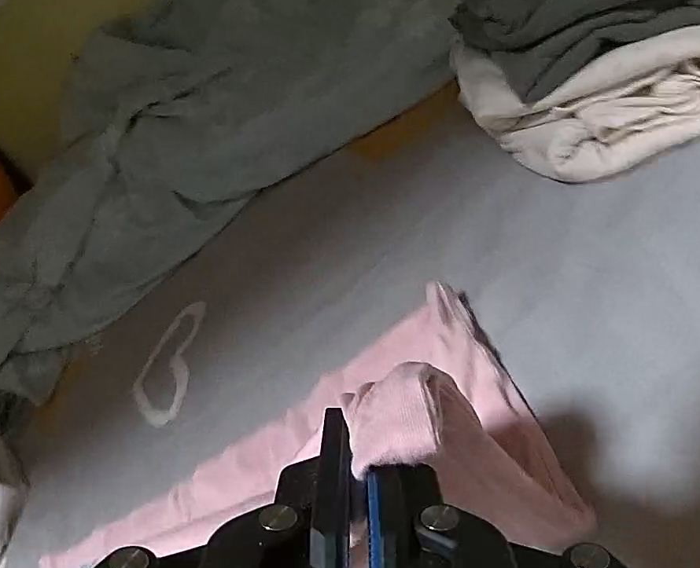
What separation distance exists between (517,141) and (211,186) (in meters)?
0.349

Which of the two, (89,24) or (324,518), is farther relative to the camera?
(89,24)

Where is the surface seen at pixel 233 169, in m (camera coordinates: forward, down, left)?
(0.501, -0.124, 0.126)

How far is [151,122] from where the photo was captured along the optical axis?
0.566 meters

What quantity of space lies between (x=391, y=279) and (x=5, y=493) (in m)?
0.556

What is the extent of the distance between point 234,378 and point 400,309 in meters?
0.147

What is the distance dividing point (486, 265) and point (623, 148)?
0.108m

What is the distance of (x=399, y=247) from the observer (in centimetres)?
33.0

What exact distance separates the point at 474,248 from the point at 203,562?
0.822 feet

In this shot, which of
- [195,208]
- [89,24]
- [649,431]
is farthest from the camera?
[89,24]

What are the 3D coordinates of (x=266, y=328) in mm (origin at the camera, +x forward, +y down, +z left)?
(372, 35, 65)

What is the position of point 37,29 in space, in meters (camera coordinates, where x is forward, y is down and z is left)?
(0.764, -0.549, 0.666)

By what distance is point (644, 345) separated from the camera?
0.183m

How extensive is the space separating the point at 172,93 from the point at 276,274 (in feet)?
1.131

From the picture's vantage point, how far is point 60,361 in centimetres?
64.1

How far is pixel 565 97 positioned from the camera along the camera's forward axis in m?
0.246

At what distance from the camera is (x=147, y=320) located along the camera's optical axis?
0.541 m

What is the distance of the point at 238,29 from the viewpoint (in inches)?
25.04

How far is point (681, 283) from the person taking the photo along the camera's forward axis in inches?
7.33

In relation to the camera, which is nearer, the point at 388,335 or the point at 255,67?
the point at 388,335

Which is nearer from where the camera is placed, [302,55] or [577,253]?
[577,253]

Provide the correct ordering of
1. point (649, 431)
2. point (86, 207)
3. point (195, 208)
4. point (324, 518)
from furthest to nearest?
point (86, 207) → point (195, 208) → point (649, 431) → point (324, 518)

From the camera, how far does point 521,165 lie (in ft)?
0.988
